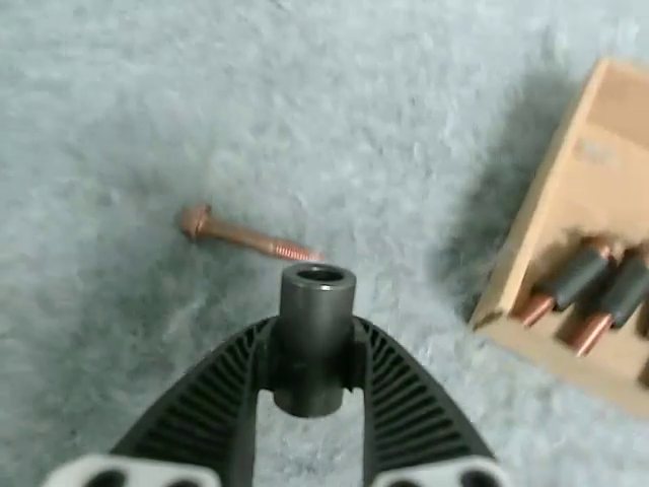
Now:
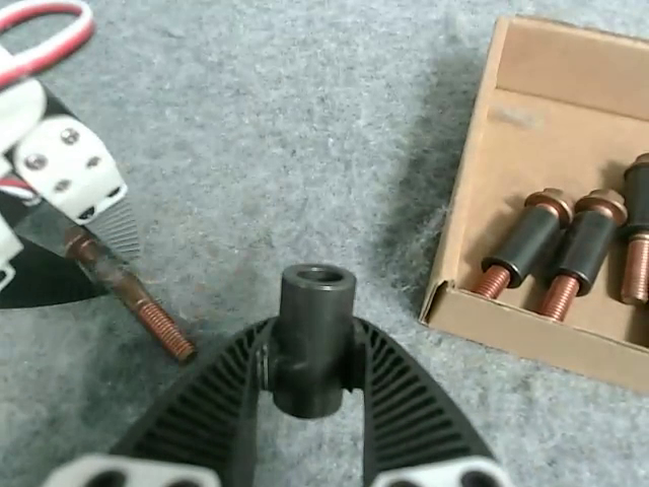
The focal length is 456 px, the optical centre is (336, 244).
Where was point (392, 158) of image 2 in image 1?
[470, 171]
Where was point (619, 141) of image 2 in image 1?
out of view
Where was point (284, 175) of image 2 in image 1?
[369, 172]
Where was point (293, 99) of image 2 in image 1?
[385, 97]
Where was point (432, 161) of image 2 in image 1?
[505, 180]
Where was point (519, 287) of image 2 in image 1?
[562, 313]
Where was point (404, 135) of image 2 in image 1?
[484, 149]
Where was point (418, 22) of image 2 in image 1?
[517, 31]
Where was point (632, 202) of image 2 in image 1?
out of view
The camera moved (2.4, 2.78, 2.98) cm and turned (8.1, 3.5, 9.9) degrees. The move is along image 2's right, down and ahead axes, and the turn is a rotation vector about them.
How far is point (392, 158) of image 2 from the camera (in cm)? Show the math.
Same point in image 1: (470, 171)
Lens distortion: small
With the camera's turn undone = (470, 171) rotated by (-8.1, -3.5, -9.9) degrees = (430, 218)
Disparity in y = 218 - 158 = 60 px
Pixels from centre = 218 - 244 = -26 px
Depth = (focal length * move down - pixels from centre * move ahead) / disparity = (456 * 2.78 - (-26) * 2.98) / 60 = (1267.68 - (-77.48)) / 60 = 1345.16 / 60 = 22.4 cm
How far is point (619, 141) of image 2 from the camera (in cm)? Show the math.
Same point in image 1: out of view, so can't triangulate
Estimated depth: about 23.0 cm
